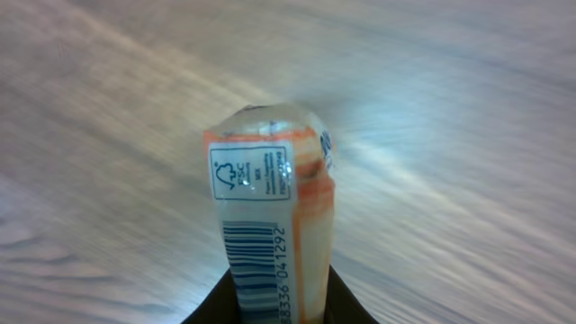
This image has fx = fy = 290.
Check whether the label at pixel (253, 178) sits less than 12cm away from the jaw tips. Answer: yes
